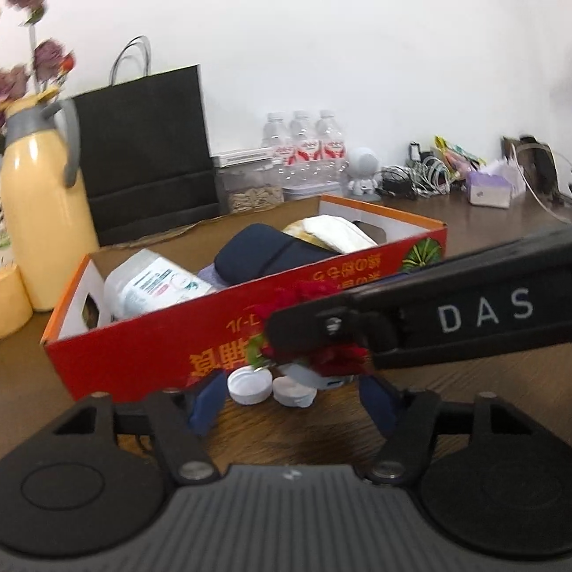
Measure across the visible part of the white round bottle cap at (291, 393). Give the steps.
Actual size ≈ 2.8 cm
Edges: (273, 385), (312, 402)
Size in the image = sqrt((312 - 273)^2 + (402 - 385)^2) = 43 px
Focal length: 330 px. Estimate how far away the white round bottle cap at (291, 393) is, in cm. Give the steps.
Depth = focal length * actual size / size in the image = 330 * 2.8 / 43 = 21.5 cm
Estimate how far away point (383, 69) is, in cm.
70.1
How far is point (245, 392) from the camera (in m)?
0.208
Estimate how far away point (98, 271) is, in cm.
35.0
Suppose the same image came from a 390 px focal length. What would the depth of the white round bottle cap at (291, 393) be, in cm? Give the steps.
Depth = focal length * actual size / size in the image = 390 * 2.8 / 43 = 25.4 cm
